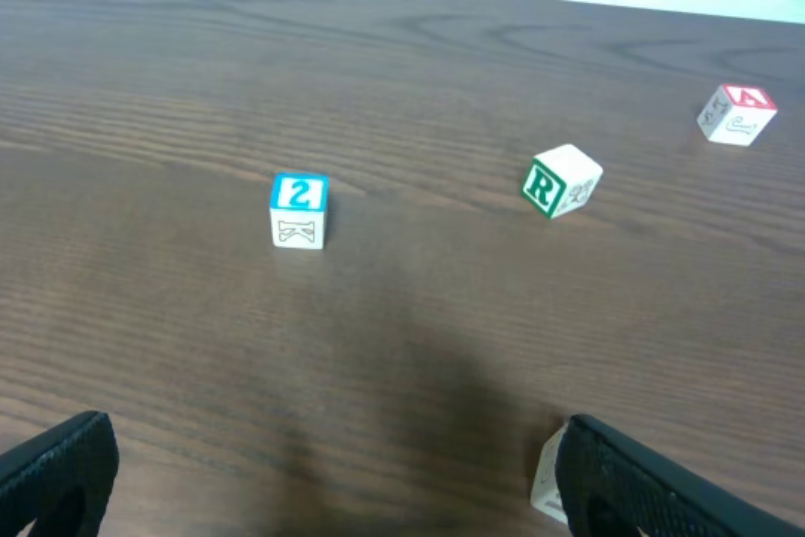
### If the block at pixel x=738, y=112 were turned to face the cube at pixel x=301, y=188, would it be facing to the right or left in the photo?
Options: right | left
left

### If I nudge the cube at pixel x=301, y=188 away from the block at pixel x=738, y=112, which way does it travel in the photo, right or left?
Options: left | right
left

